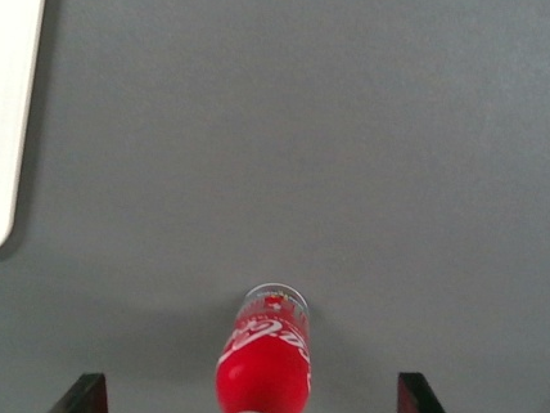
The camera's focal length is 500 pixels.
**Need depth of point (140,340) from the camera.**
14.9 inches.

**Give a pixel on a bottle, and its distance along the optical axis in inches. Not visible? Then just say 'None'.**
(262,395), 9.1 inches

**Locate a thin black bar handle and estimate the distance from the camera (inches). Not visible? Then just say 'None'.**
None

